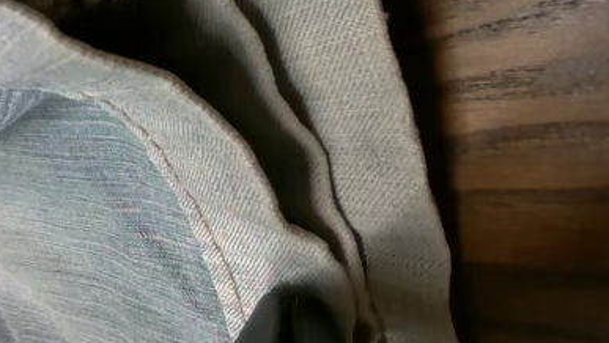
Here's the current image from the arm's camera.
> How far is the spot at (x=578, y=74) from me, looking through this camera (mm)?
62 millimetres
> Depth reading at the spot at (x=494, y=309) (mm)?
82 millimetres
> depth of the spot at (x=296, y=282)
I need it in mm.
91 millimetres
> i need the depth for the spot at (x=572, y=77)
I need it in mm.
62 millimetres
